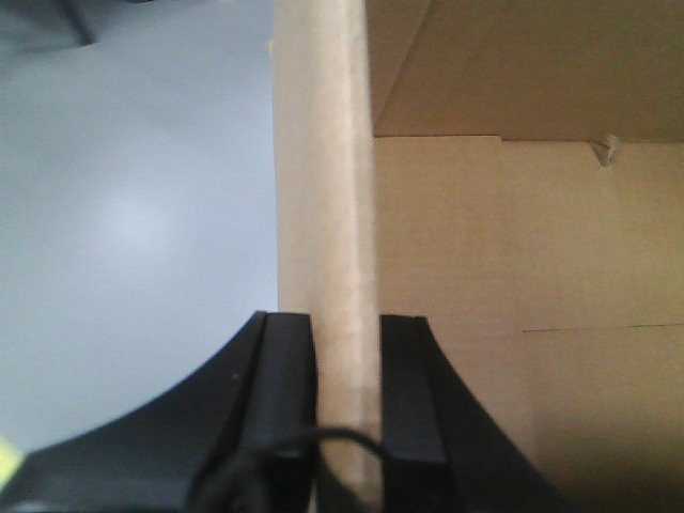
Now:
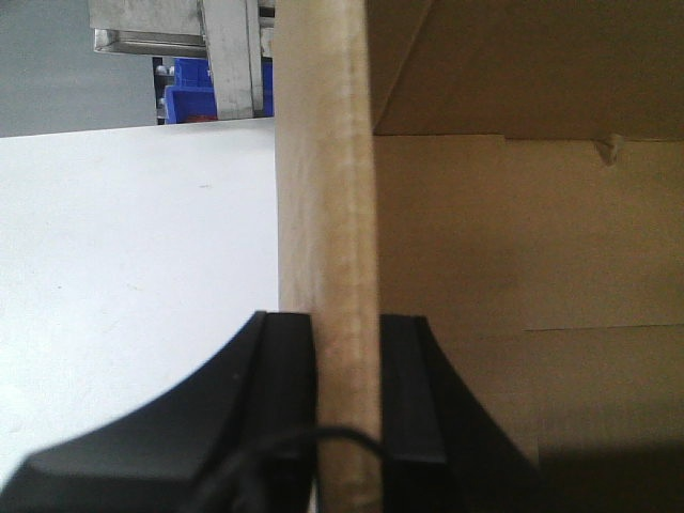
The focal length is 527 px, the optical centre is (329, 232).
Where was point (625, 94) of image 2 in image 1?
[619, 97]
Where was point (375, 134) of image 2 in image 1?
[375, 136]
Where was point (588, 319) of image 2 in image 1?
[584, 318]
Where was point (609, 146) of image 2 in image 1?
[605, 148]
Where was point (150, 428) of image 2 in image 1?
on the gripper
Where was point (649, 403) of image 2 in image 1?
[644, 401]
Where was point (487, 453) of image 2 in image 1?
on the gripper
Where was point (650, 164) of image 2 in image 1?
[645, 166]
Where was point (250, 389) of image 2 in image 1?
on the gripper
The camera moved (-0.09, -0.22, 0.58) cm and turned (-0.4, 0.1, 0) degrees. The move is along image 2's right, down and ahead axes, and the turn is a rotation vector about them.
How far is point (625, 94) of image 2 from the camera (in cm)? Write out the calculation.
Match in image 1: (619, 97)
Lens distortion: small
With the camera's turn undone = (619, 97) rotated by (0.4, -0.1, 0) degrees = (618, 93)
Shift in x = 618 − 625 = -7 px, too small to triangulate
Depth by eye ≈ 32.3 cm
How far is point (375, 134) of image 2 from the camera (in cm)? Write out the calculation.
Match in image 1: (375, 136)
Lens distortion: small
With the camera's turn undone = (375, 136) rotated by (0.4, -0.1, 0) degrees = (374, 132)
Shift in y = 132 − 134 = -2 px, too small to triangulate
Depth by eye ≈ 35.3 cm
